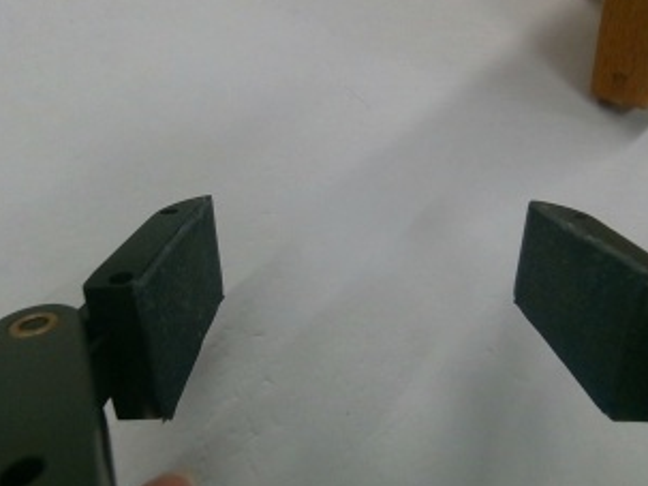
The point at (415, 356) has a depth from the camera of 11.5 cm.
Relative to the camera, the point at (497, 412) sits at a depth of 11.0 cm.
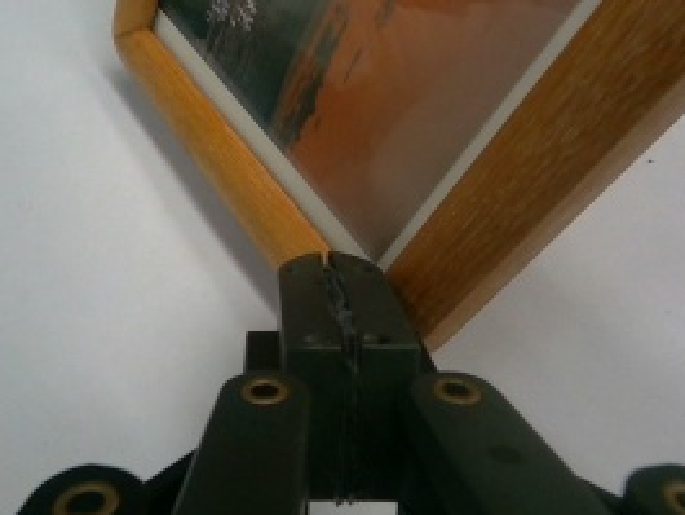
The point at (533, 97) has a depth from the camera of 8.8 cm.
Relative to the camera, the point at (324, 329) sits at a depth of 7.8 cm.
